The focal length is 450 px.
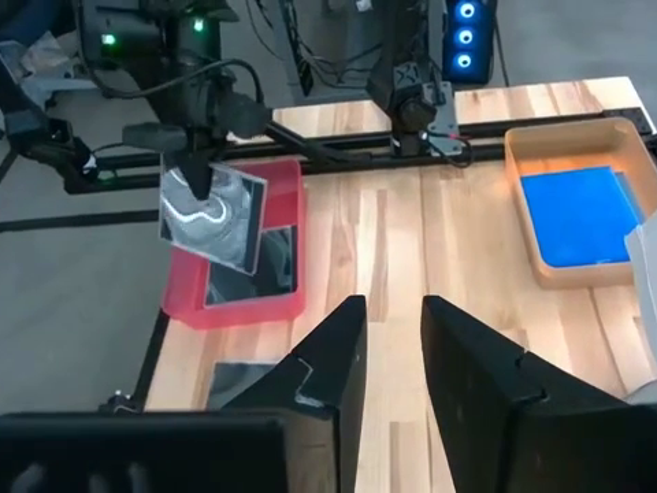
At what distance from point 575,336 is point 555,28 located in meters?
2.360

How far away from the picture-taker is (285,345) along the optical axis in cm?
60.6

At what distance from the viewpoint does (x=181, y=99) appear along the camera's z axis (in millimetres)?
485

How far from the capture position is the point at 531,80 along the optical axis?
2077 millimetres

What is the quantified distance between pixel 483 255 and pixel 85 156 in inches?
28.32

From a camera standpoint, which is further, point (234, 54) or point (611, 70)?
point (234, 54)

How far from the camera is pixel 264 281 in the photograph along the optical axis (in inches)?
26.07

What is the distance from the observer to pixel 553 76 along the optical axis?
2.068 meters

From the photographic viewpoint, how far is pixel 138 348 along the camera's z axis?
161.5 cm

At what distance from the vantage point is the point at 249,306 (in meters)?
0.592

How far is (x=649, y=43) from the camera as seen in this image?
2077 mm

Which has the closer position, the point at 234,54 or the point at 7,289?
the point at 7,289

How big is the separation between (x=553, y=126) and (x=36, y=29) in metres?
2.508

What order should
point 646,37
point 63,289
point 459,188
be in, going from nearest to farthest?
point 459,188 → point 63,289 → point 646,37

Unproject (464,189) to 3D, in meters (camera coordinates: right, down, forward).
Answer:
(0.219, -0.091, 0.698)

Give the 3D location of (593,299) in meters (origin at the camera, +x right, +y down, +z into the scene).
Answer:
(0.346, 0.069, 0.555)

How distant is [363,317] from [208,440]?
0.060 m

